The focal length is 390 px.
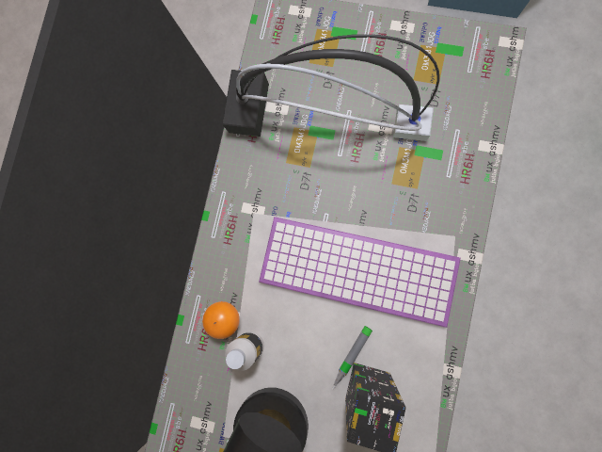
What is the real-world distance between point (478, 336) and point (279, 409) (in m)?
1.073

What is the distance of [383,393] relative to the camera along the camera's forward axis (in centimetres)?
58.5

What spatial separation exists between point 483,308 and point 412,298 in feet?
3.113

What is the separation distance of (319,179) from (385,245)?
0.182 m

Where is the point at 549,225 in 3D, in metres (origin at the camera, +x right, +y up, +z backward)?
(0.963, 0.002, -1.505)

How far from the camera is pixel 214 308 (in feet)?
2.332

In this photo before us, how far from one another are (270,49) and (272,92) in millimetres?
94

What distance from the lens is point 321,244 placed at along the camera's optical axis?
2.438 feet

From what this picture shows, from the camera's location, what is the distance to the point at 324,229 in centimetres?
74.5

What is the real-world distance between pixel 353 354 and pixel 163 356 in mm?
996

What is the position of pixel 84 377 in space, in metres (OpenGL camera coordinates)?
(-0.551, -0.384, -0.989)

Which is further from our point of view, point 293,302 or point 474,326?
point 474,326

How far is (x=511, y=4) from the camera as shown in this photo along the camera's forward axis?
1.524 meters

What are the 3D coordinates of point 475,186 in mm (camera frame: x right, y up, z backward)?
(332, 74, -741)

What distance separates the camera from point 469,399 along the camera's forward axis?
1.473m

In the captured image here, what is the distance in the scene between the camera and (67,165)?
2.551 ft

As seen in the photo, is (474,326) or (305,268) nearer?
(305,268)

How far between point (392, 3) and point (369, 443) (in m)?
1.698

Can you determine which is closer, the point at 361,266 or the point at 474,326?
the point at 361,266

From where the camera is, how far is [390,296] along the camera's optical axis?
0.718m

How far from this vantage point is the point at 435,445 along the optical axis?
0.701 m
